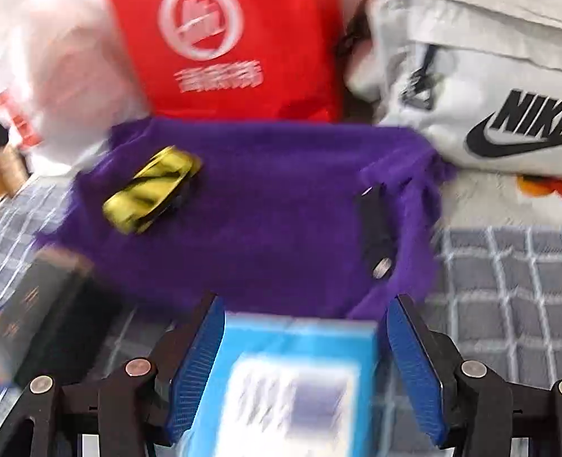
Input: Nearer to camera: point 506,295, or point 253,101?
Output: Point 506,295.
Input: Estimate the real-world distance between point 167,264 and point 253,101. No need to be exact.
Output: 0.19 meters.
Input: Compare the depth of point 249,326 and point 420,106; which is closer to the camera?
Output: Point 249,326.
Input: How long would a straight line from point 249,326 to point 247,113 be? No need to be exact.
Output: 0.25 meters.
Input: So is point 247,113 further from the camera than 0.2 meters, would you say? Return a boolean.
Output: True
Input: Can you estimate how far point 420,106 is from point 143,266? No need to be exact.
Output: 0.29 meters.
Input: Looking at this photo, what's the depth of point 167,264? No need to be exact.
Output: 0.29 meters.
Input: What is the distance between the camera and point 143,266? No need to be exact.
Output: 0.30 meters.
